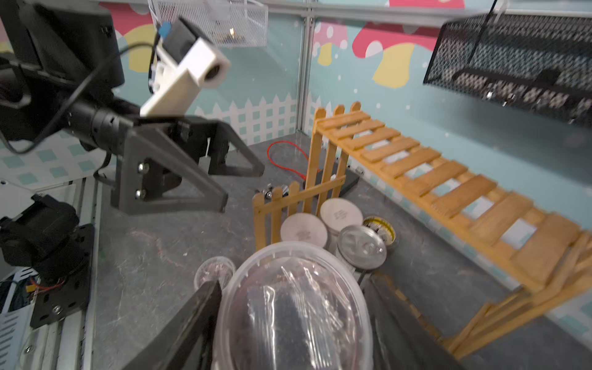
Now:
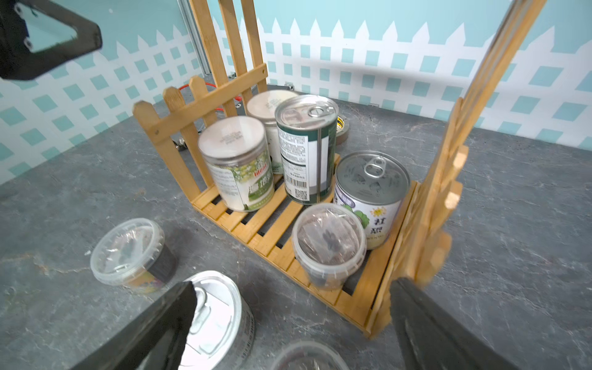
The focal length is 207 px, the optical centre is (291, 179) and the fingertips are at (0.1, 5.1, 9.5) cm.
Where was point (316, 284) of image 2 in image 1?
out of view
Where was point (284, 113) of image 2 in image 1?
[345, 237]
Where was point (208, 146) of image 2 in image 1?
[286, 234]
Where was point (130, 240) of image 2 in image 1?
[218, 270]
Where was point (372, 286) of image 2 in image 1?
out of view
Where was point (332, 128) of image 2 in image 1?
[375, 270]
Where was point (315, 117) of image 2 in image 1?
[366, 253]
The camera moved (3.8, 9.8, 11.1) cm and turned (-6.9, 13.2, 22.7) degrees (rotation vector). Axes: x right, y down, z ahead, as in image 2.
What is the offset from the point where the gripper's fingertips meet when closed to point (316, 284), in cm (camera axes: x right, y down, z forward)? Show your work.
Match in image 1: out of view, so can't triangulate
Depth by eye ≈ 20.8 cm
Right of the camera ≈ 2.5 cm
Down from the camera ≈ 9.9 cm
From the fingertips = (right, down, depth) − fingertips = (2.5, 9.9, 20.8) − (0.1, 5.1, 9.5) = (2.4, 4.8, 11.3) cm
Between the fingers? no
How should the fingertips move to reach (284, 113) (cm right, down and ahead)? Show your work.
Match in image 1: (345, 237)
Lens distortion: small, but non-square pixels can throw off triangulation
Depth by eye ≈ 25.3 cm
Right of the camera ≈ -0.9 cm
Down from the camera ≈ -7.5 cm
From the fingertips = (right, down, depth) − fingertips = (-0.9, -7.5, 25.3) − (0.1, 5.1, 9.5) = (-1.0, -12.6, 15.8) cm
Between the fingers? no
